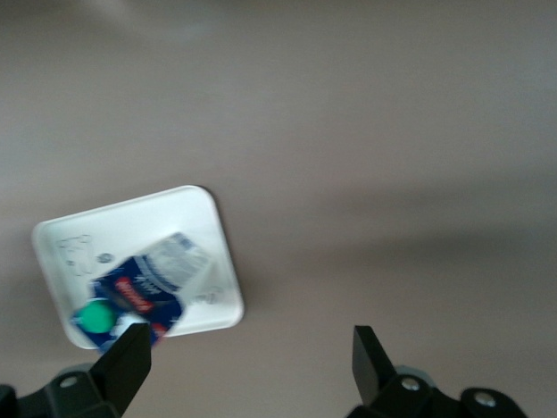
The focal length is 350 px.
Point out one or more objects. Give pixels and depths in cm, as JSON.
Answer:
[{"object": "tray", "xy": [204, 235], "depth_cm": 51.2}, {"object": "milk", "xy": [137, 293], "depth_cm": 34.6}]

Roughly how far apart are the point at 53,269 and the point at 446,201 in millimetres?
615

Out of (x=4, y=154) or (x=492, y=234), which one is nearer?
(x=492, y=234)

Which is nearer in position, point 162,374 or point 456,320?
point 456,320

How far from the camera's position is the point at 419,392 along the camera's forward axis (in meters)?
0.10

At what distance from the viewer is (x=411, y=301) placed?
480mm

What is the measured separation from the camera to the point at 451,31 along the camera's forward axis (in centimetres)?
41.5

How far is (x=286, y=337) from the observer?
52.1 cm

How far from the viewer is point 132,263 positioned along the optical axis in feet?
1.24

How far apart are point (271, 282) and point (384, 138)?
25.6 centimetres

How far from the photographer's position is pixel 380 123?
446 millimetres

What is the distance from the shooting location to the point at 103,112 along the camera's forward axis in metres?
0.51

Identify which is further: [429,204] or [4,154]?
[4,154]

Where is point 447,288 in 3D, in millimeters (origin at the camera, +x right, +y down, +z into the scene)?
(231, 108, 469)

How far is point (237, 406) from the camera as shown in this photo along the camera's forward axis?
0.56 metres

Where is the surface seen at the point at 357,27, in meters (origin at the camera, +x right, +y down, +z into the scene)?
(0.099, -0.228, 0.431)

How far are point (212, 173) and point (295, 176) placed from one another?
0.12 m

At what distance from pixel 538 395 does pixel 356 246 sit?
0.33m
